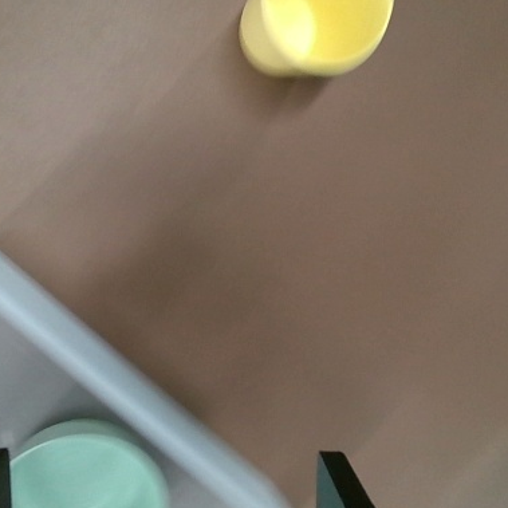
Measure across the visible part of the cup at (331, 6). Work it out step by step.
Physical size ≈ 8.4 cm
Edges: (245, 6), (392, 6)
Apparent size = 392 − 245 = 147 px
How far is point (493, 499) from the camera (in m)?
0.491
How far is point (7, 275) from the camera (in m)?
0.339
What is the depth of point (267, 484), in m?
0.434
